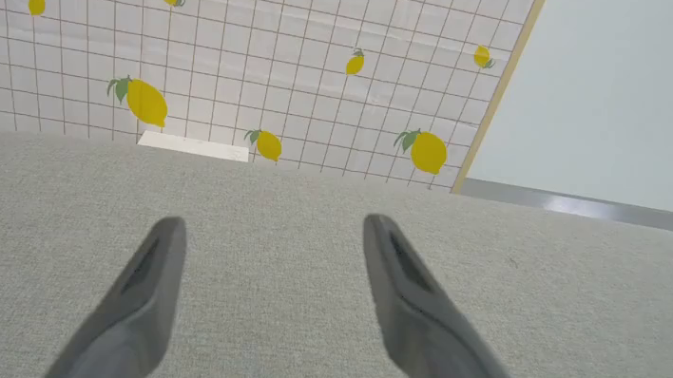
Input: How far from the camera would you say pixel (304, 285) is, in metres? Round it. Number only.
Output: 0.30
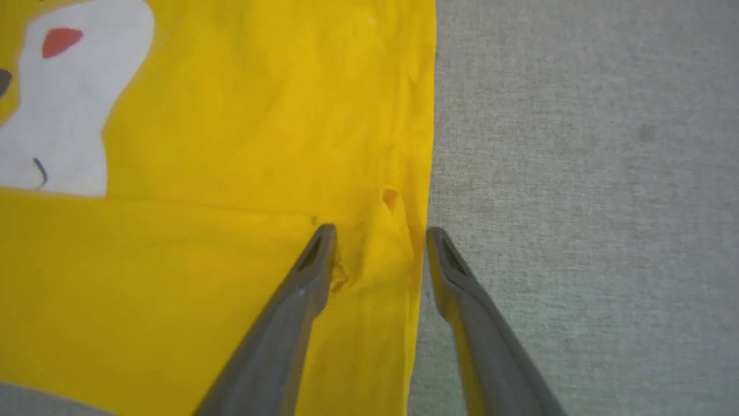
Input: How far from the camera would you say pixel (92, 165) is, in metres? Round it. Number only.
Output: 0.12
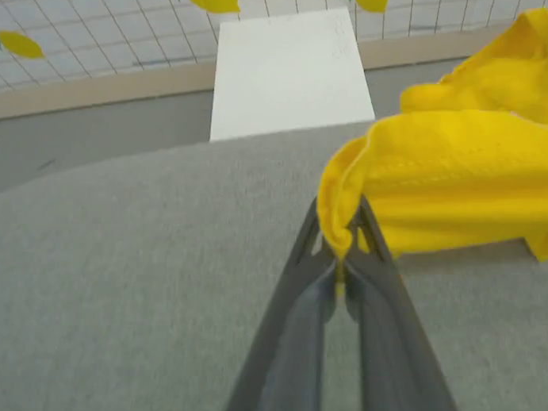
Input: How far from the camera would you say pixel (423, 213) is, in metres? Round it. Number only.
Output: 0.12
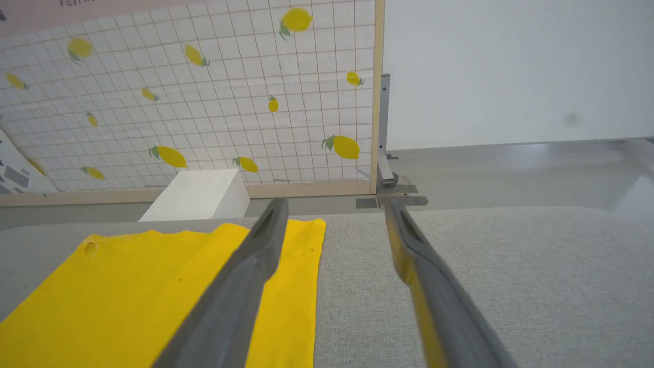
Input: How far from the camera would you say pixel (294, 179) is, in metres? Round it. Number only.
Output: 0.91
